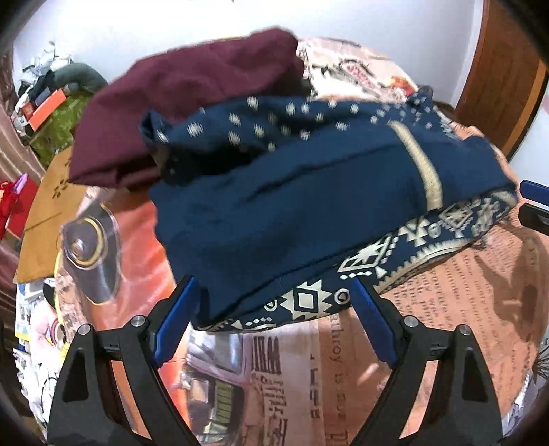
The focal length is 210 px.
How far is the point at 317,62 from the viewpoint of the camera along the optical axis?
1.412ft

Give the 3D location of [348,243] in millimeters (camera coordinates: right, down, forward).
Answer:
(49, 14, 133)

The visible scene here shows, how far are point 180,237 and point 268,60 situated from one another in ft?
0.62

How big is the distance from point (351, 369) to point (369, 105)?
280 mm

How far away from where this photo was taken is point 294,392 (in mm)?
118

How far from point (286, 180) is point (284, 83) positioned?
14.0cm

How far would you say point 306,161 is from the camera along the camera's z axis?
0.461ft

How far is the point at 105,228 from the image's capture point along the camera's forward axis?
19.0 cm

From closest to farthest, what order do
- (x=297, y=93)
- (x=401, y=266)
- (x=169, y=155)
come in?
(x=401, y=266)
(x=169, y=155)
(x=297, y=93)

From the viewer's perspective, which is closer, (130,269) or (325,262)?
(325,262)

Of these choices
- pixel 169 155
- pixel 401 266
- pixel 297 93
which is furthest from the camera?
pixel 297 93

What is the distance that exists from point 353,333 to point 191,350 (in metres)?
0.14

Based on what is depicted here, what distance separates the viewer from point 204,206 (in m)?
0.15

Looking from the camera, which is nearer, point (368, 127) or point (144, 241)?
point (368, 127)

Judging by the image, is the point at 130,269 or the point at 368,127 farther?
the point at 130,269

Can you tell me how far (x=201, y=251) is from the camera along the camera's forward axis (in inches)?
5.32

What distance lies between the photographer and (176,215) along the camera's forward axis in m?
0.16

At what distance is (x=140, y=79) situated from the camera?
0.498 ft

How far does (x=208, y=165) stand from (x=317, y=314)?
0.15 metres

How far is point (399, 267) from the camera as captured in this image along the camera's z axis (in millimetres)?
131

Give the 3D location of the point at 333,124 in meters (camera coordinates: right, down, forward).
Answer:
(0.064, -0.107, 0.206)

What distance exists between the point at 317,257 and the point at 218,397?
0.15m

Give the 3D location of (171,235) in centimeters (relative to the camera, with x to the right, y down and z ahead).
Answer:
(-7.8, 0.9, 14.7)
